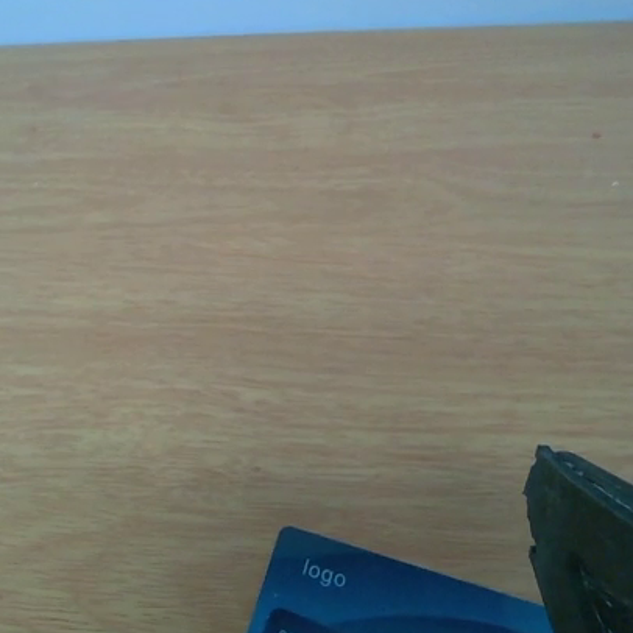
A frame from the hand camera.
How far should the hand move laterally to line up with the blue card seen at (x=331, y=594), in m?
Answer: Roughly 0.023 m right for the blue card seen at (x=331, y=594).
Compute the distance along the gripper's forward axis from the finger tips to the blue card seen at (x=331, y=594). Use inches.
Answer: 1.4 in.
